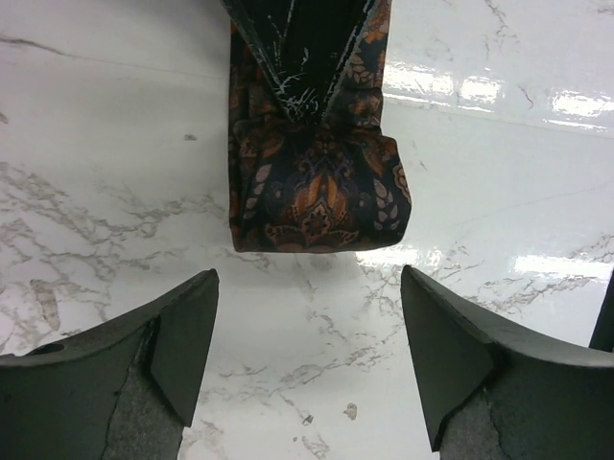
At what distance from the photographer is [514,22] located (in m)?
0.17

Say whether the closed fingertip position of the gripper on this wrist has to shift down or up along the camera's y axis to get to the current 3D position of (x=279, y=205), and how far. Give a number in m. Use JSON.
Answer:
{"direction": "up", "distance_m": 0.027}

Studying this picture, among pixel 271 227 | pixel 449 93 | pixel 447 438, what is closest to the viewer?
pixel 447 438

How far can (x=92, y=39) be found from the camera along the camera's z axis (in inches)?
6.15

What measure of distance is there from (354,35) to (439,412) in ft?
0.39

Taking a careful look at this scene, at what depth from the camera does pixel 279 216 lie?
0.399ft

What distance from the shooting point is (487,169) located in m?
0.19

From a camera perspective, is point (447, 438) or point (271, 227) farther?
point (271, 227)

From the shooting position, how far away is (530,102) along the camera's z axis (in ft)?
0.61

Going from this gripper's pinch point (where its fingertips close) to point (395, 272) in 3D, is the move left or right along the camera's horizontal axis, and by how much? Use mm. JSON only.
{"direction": "right", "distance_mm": 45}

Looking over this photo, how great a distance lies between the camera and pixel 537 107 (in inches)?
7.32

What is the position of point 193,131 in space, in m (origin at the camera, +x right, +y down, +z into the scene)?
(-0.054, -0.045, 0.169)

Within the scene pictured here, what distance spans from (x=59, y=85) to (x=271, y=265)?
0.400 ft

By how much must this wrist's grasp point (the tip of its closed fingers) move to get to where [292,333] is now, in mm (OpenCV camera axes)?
(-9, 35, 48)

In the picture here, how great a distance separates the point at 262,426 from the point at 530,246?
0.18m

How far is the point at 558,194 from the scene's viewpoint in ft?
0.65

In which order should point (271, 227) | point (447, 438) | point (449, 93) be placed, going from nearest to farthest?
1. point (447, 438)
2. point (271, 227)
3. point (449, 93)

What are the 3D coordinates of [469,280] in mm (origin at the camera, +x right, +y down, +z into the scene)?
(85, 26, 203)

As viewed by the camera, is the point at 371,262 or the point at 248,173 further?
the point at 371,262

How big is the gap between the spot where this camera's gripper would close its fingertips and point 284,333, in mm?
61

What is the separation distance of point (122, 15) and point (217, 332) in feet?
0.49

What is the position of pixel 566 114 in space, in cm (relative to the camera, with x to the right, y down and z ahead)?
(12.8, -5.9, 18.8)

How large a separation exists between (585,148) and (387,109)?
10.9 cm

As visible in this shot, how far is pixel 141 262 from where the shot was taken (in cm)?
18.0

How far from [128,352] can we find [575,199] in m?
0.22

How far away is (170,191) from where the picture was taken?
17.4cm
